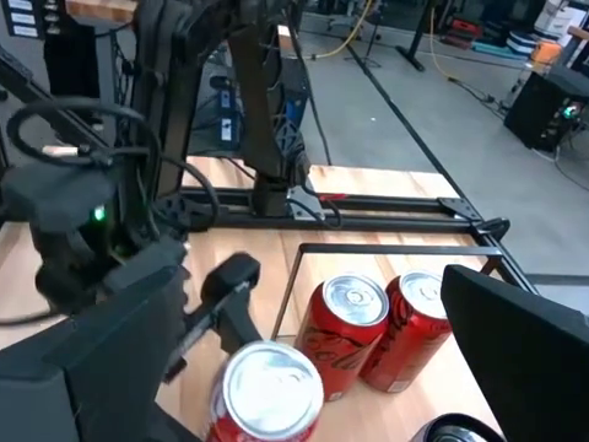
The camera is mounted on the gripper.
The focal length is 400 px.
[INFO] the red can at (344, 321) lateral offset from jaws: 1.4 inches right
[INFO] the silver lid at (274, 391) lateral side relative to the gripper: Left
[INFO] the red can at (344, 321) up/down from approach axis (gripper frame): 4.7 inches down
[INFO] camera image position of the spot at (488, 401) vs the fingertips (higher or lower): Lower
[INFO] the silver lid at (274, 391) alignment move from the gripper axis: 0.6 inches left and 4.3 inches down
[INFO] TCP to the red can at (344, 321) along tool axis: 6.1 inches
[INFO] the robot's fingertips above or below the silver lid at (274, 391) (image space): Above
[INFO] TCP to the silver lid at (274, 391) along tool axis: 3.0 inches
